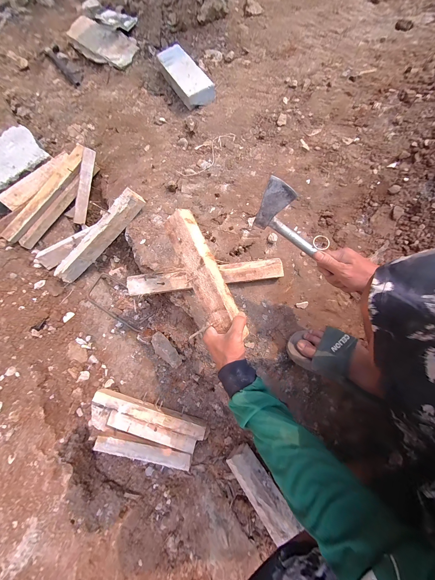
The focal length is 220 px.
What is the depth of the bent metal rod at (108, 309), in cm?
75.7
